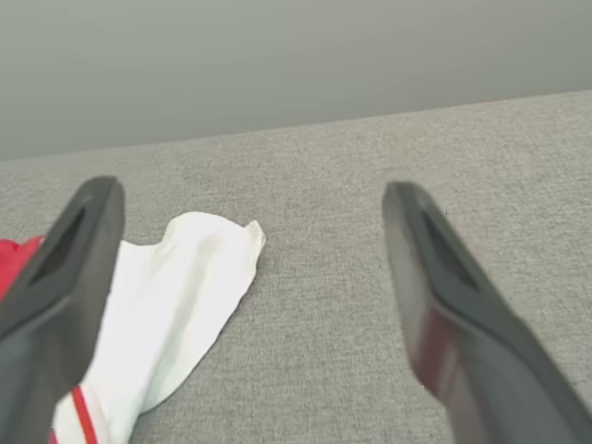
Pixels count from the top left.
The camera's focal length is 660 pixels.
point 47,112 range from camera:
26in
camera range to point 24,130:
26in
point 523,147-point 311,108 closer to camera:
point 523,147
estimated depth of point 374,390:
10in
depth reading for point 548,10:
22in
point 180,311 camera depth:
11in
